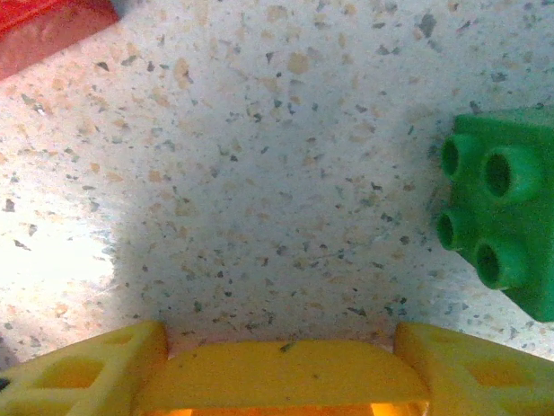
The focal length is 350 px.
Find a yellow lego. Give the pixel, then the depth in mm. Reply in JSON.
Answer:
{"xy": [279, 383], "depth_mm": 74}

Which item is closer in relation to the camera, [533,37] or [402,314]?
[533,37]

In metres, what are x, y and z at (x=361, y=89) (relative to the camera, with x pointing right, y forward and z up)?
(0.018, 0.075, 0.025)

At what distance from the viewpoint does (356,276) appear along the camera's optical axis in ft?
0.292

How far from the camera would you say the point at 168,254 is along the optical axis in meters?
0.086

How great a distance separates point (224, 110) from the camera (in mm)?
76

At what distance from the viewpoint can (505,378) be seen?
0.230ft

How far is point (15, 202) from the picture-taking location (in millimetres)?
81

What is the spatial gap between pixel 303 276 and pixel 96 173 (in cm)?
5.5

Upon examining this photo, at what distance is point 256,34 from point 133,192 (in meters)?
0.044

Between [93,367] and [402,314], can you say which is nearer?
[93,367]

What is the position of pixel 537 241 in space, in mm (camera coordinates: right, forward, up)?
(42, 56, -5)

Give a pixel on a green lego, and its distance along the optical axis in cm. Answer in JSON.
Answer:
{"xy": [514, 220], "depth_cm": 6.0}

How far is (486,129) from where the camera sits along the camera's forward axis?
66 millimetres

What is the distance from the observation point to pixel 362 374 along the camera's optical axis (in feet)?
0.251

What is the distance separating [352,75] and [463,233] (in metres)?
0.040

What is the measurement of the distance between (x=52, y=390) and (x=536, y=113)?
10.1 cm

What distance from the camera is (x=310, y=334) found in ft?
0.310
